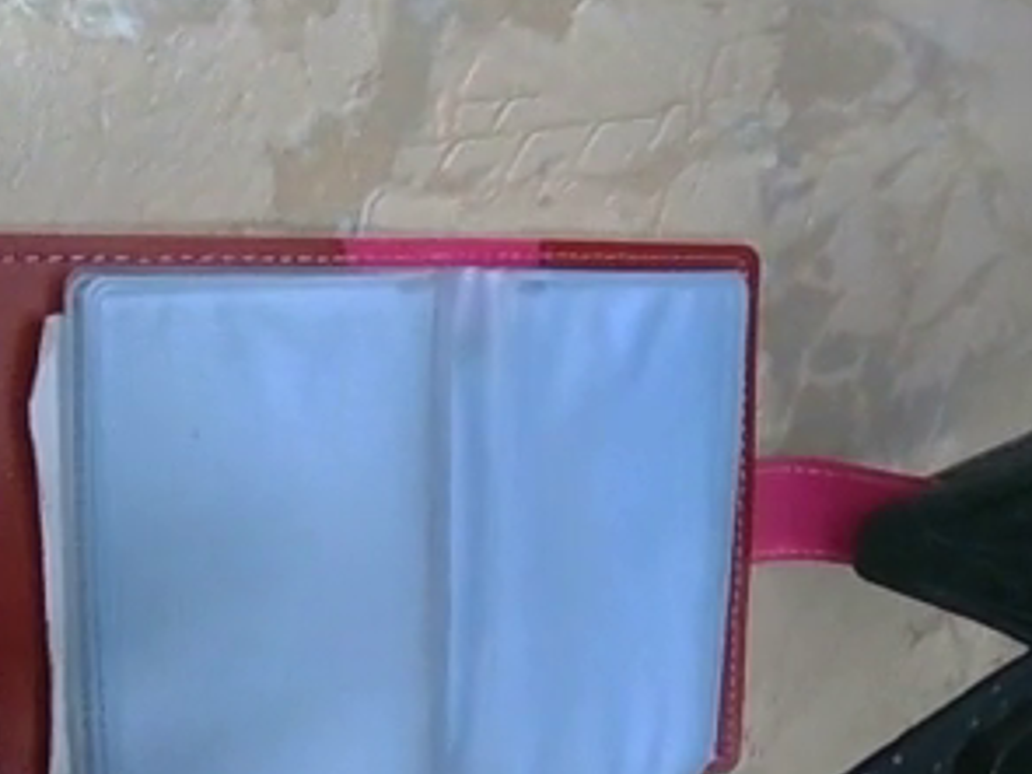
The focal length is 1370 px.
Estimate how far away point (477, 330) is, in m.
0.205
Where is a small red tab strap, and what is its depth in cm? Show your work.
Position in the image: (809, 506)
Edges: (837, 460), (837, 562)
Apparent span = 562 − 460 = 102 px
Physical span ≈ 2.1 cm
Depth = focal length × physical span / apparent span = 1370 × 2.1 / 102 = 28.2 cm
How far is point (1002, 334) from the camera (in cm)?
33.5
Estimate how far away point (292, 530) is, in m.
0.190
